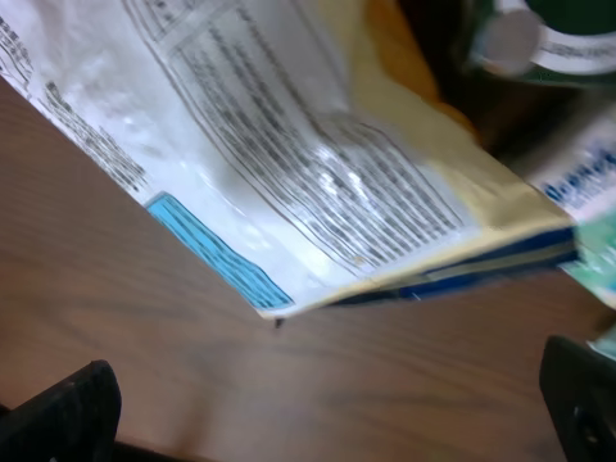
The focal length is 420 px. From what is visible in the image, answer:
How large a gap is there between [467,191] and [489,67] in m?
0.04

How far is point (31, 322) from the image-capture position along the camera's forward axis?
0.27 meters

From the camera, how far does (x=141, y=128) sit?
11.5 centimetres

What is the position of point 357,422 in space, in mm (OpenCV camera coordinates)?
(34, 131, 283)

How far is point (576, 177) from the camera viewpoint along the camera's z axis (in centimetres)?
12.6

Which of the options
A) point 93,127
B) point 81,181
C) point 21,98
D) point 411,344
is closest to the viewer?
point 93,127

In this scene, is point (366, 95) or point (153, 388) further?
point (153, 388)

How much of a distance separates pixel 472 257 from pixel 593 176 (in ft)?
0.16

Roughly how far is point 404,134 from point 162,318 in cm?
19.8

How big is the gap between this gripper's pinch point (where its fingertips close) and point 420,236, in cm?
4.7

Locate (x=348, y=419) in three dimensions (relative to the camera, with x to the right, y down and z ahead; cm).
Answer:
(2.8, 12.8, 28.2)

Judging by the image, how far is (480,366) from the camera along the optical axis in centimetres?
23.0

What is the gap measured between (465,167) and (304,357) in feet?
0.58

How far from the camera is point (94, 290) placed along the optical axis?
241 millimetres

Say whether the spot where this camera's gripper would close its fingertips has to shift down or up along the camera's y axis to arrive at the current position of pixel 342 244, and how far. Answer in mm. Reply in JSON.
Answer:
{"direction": "up", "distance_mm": 31}

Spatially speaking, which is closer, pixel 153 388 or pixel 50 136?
pixel 50 136

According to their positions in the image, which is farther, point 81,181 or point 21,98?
point 81,181

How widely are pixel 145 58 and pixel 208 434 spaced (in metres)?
0.30

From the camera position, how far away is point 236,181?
11.6cm

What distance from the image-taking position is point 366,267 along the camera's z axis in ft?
0.41

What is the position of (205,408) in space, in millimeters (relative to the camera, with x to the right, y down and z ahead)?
(-73, 128, 302)

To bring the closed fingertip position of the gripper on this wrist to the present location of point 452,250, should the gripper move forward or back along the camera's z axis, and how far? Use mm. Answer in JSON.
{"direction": "forward", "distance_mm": 18}

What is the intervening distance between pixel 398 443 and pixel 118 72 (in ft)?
0.94

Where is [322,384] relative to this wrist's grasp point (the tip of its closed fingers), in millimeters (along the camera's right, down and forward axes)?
(8, 62, 167)

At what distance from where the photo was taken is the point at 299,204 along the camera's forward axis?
116 mm

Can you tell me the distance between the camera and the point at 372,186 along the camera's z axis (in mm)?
107

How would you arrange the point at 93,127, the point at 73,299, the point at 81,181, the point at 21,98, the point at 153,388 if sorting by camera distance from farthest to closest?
the point at 153,388, the point at 73,299, the point at 81,181, the point at 21,98, the point at 93,127
